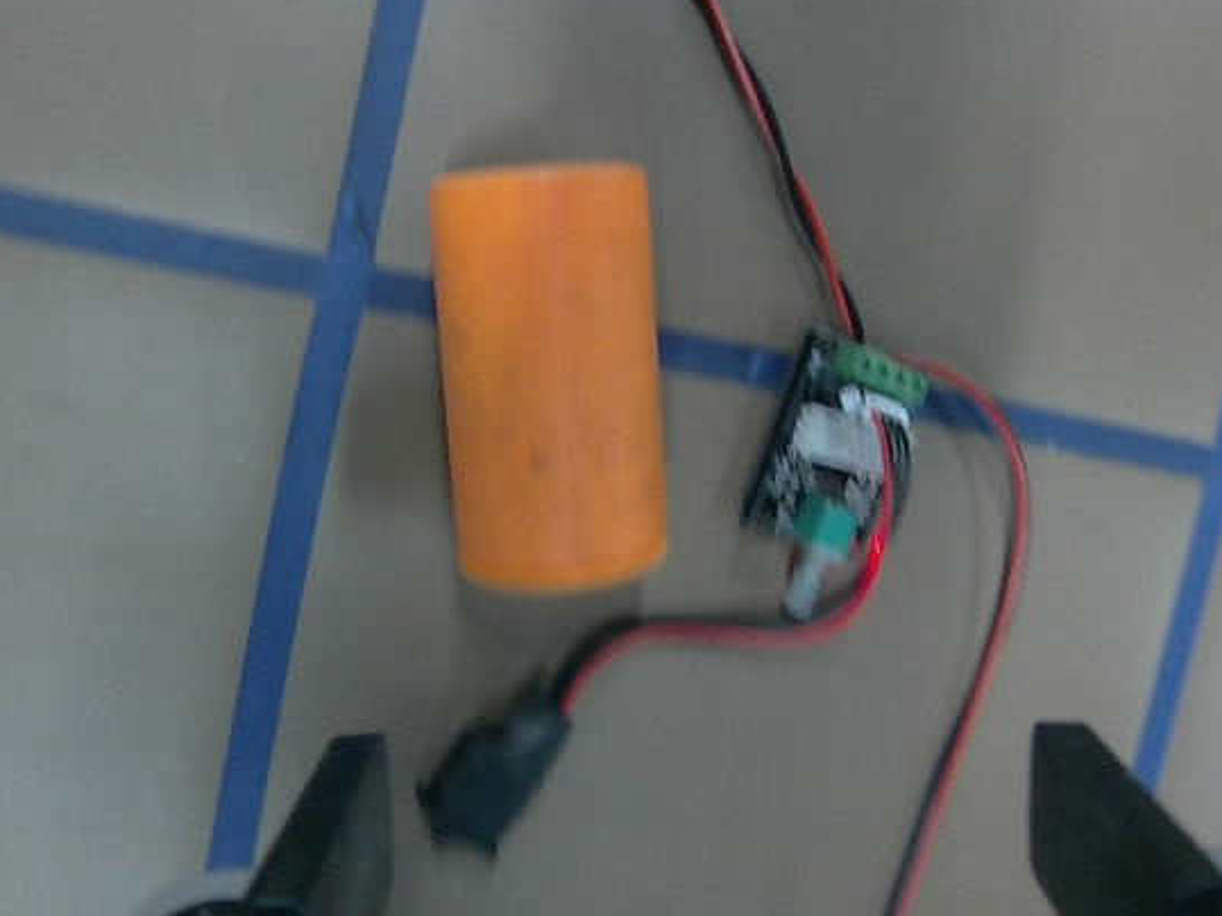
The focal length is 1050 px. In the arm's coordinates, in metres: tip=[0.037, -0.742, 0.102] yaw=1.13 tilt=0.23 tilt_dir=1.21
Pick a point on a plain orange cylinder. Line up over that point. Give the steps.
Plain orange cylinder: pixel (549, 375)
Spot straight below the gripper: (583, 581)
Error right in the picture: about -0.011 m
Error up in the picture: about 0.052 m
Picture right, in the arm's axes = (cos(yaw), sin(yaw)) = (cos(1.13), sin(1.13)) = (0.427, 0.904)
Picture up, in the arm's axes = (-sin(yaw), cos(yaw)) = (-0.904, 0.427)
Move = error right * picture right + error up * picture up = -0.011 * (0.427, 0.904) + 0.052 * (-0.904, 0.427) = (-0.052, 0.012) m
Goal = tip + move = (0.037, -0.742) + (-0.052, 0.012) = (-0.015, -0.730) m
Length of the move = sqrt((-0.052)^2 + 0.012^2) = 0.053 m
Already lined up (within 0.02 m)? 0.053 >= 0.02, so no
